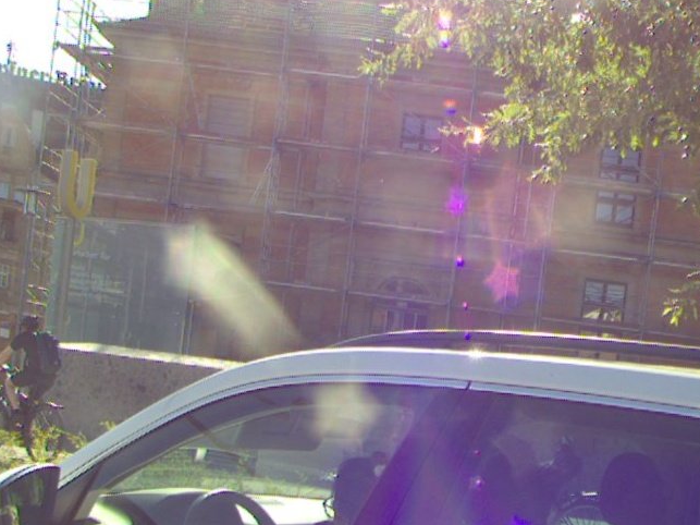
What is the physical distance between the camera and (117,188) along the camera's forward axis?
35124 millimetres

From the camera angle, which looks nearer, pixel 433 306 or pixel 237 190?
pixel 433 306

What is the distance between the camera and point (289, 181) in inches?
1357

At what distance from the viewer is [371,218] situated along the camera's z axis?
109ft

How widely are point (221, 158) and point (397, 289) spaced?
799cm

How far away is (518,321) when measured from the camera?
33.0m

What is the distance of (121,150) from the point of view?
3528 cm

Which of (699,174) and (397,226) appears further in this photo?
(397,226)

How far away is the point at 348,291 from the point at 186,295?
25.6 feet

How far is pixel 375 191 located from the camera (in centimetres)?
3331

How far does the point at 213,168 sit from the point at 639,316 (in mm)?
13988

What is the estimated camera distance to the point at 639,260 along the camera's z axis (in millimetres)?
31602

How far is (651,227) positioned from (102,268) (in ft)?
53.9

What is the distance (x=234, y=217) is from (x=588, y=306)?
11.3 meters

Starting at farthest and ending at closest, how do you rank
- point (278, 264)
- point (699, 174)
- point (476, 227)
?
point (278, 264)
point (476, 227)
point (699, 174)

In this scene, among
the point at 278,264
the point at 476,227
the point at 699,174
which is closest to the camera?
the point at 699,174

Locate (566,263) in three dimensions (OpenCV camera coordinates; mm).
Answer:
(6731, -15, 32996)

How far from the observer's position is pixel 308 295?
1304 inches

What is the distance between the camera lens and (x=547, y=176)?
643cm

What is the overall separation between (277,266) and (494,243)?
694 centimetres

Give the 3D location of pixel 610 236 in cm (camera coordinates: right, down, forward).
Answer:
(799, -78, 3266)

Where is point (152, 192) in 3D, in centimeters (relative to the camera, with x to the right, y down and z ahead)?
(-600, -199, 3493)
